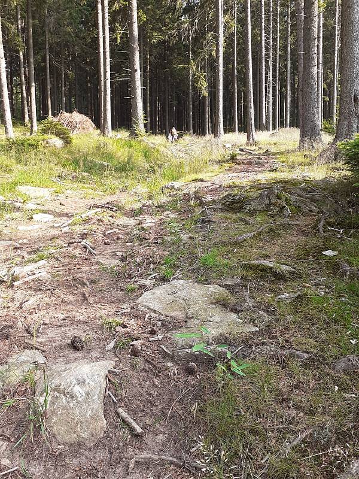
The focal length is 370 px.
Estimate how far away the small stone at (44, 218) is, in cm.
655.5
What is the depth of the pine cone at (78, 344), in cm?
263.5
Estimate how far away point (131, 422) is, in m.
2.05
